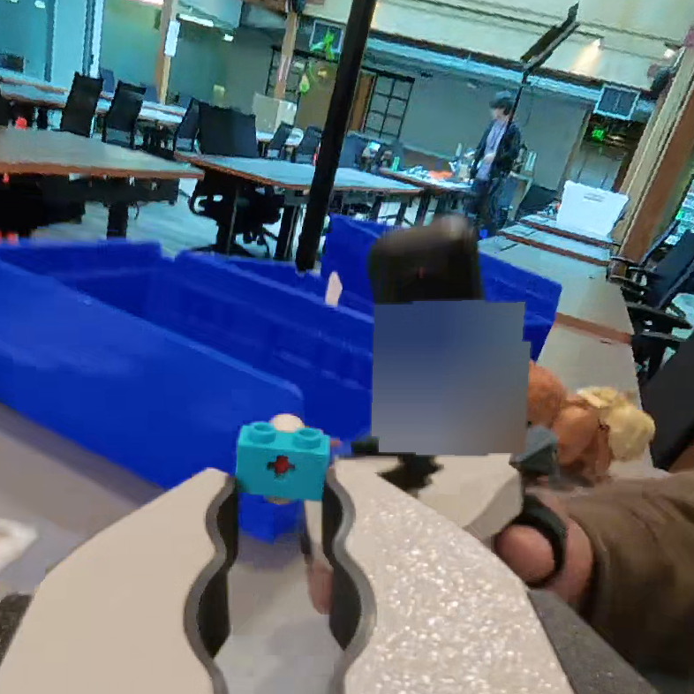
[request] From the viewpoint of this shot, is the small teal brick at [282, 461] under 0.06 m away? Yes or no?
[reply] No
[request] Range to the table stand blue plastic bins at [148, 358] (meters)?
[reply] Somewhere near 0.424 m.
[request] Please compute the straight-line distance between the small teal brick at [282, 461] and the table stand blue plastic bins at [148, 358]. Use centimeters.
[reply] Somewhere around 31.7 cm.
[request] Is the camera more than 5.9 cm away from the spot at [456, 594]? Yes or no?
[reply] Yes
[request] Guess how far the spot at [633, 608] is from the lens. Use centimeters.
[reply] About 35.3 cm from the camera.
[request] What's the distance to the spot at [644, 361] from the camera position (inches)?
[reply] The spot at [644, 361] sits about 96.3 in away.
